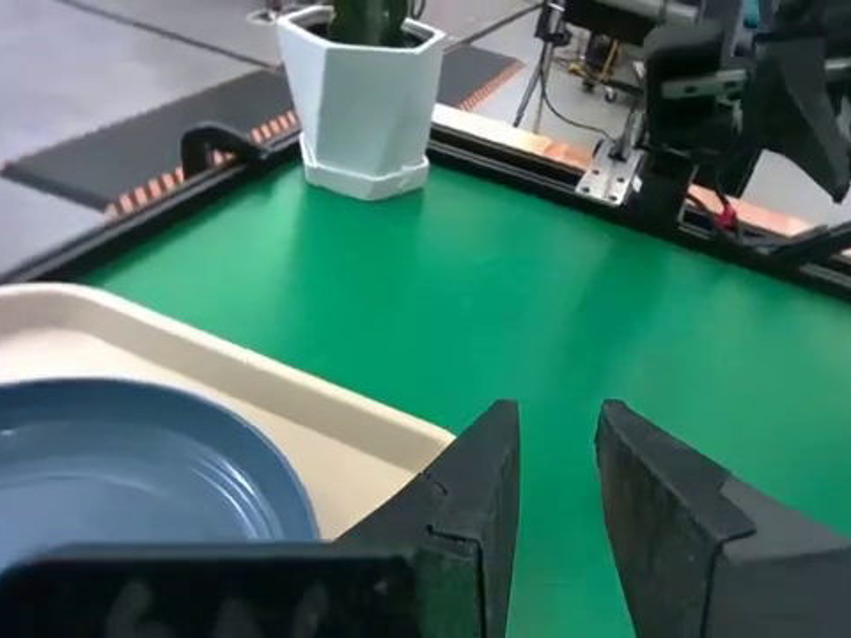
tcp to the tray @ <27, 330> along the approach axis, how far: 0.232 m.
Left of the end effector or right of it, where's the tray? Left.
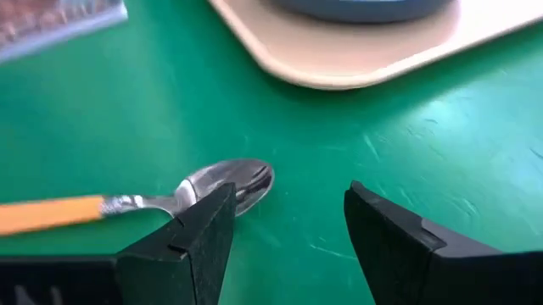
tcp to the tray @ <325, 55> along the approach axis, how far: 0.156 m.
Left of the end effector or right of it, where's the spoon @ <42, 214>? Left.
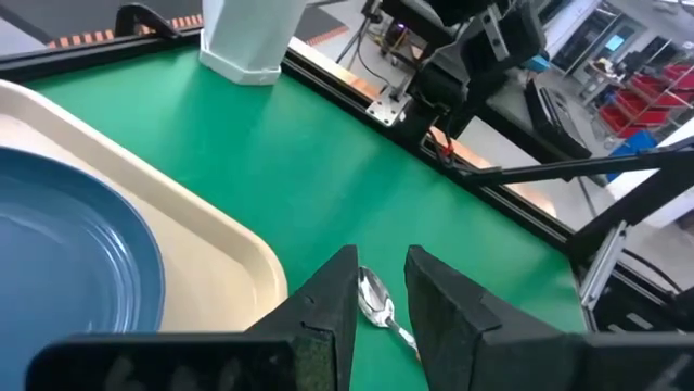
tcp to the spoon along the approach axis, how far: 0.194 m.
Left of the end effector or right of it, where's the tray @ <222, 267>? Left.
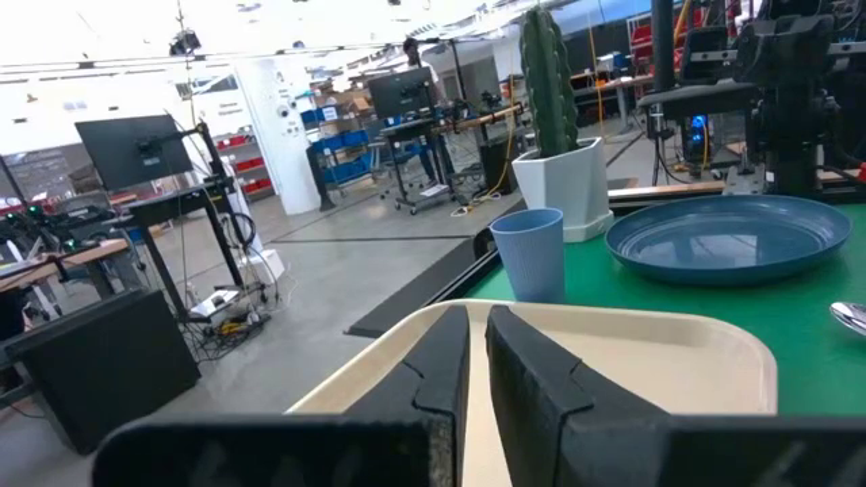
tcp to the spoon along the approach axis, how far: 0.219 m.
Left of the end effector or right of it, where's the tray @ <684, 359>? Right.
